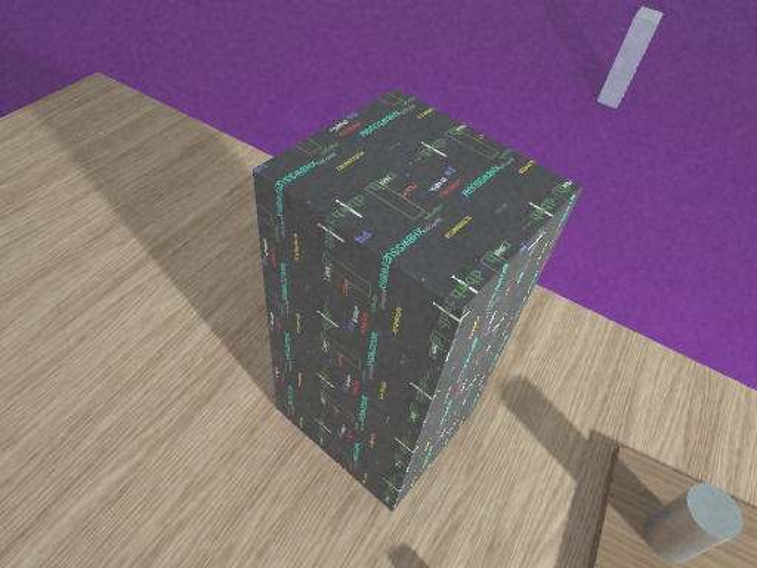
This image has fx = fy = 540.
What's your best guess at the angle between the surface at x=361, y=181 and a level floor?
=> 0 deg
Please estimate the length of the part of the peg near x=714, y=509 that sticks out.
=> 5.0 cm
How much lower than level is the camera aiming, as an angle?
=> 49 deg
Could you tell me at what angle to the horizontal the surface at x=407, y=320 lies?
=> 90 deg
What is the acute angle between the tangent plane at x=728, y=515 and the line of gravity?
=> 90 deg
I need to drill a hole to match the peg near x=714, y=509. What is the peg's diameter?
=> 2.9 cm
